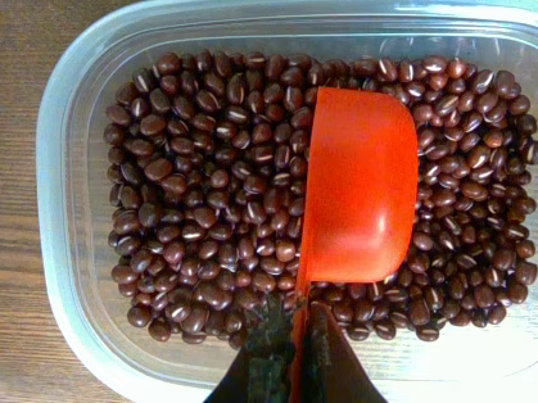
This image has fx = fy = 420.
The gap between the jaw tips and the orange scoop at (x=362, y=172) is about 4.0 cm.
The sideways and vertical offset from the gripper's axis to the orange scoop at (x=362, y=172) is 1.5 cm right and 2.6 cm up.
